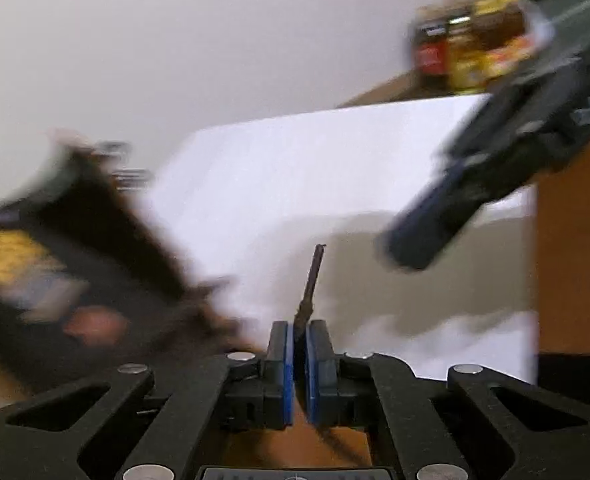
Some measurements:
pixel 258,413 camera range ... 10.3 centimeters
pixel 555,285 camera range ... 101.7 centimeters
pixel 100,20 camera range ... 137.0 centimeters
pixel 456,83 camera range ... 188.5 centimeters
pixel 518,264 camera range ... 29.4 centimeters
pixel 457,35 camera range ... 180.8 centimeters
